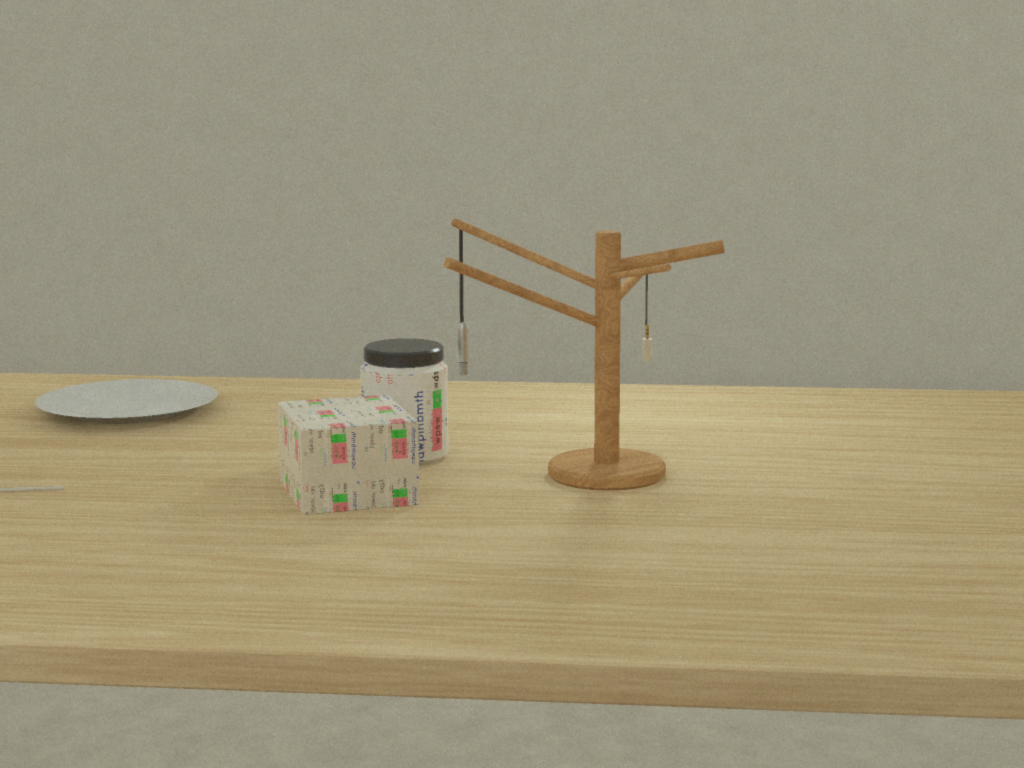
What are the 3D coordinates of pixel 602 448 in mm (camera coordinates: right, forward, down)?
(83, 1640, 59)

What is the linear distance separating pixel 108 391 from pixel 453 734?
104.4 centimetres

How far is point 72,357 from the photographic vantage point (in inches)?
212.49

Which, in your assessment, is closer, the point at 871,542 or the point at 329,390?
the point at 871,542

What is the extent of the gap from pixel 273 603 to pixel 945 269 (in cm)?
415.8

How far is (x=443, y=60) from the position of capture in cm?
514.6

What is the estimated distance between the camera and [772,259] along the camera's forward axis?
520.8 cm

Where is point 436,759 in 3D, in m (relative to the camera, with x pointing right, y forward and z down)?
(-0.114, 2.709, 0.568)

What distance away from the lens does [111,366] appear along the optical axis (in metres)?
5.396

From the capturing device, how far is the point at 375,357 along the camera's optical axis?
65.97 inches

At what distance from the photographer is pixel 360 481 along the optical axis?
1542mm

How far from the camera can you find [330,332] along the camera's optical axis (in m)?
5.333

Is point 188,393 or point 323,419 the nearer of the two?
point 323,419

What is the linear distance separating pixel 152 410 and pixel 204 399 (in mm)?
56

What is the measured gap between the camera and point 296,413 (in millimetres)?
1578

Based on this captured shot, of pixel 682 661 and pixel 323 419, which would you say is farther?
pixel 323 419

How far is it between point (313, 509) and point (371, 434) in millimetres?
81
